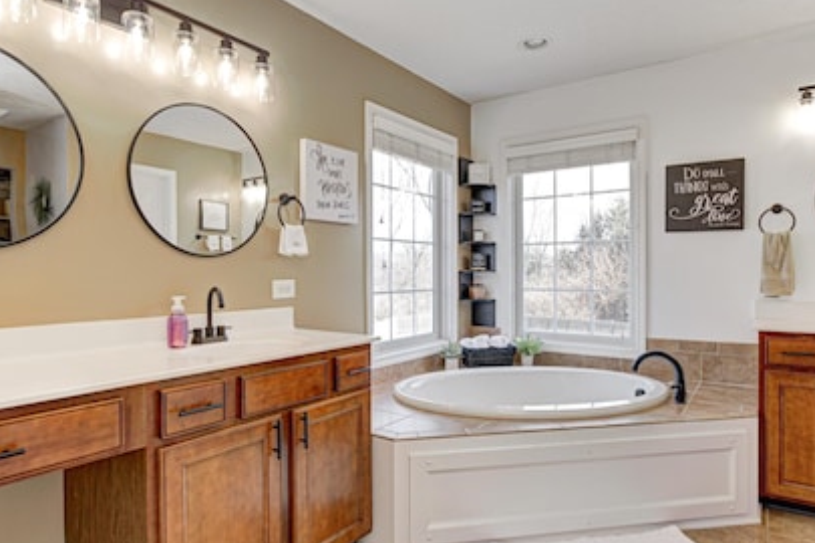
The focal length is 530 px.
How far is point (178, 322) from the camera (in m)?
1.967
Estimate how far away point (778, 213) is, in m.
3.000
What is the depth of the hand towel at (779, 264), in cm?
294.3
